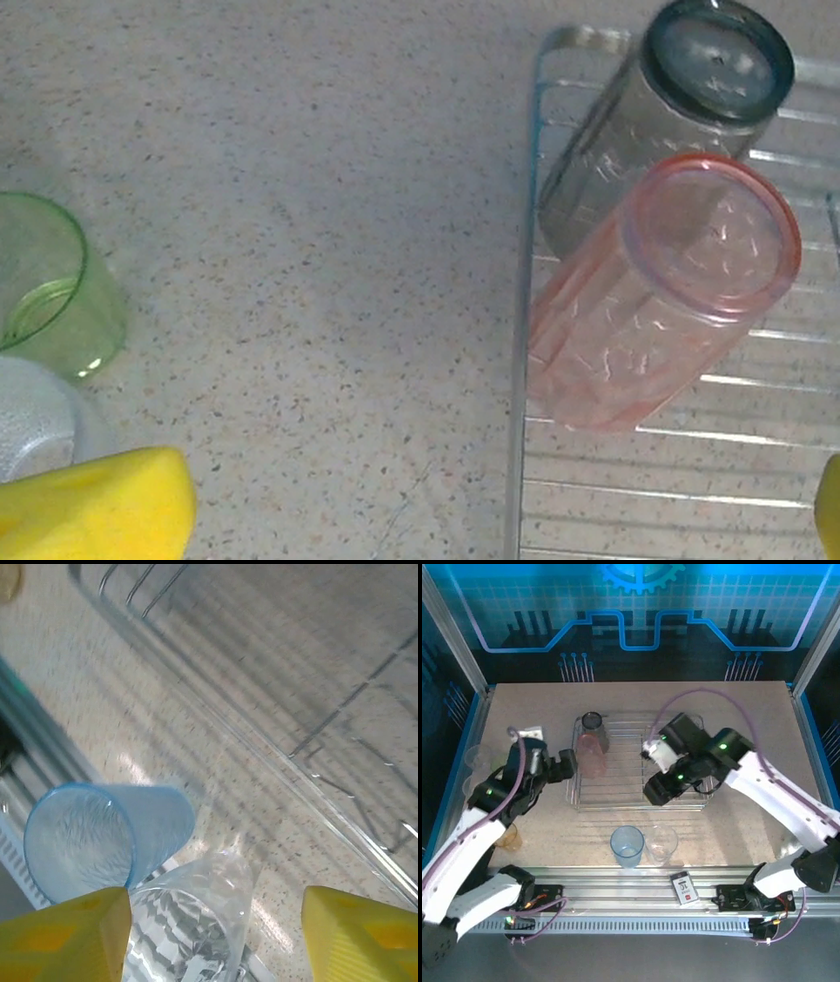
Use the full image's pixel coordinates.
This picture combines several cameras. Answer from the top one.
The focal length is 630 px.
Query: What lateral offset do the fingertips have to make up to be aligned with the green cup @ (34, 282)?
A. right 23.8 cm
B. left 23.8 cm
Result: B. left 23.8 cm
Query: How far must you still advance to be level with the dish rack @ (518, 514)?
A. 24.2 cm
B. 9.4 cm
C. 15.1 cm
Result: C. 15.1 cm
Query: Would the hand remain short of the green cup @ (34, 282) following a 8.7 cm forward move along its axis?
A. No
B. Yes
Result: B. Yes
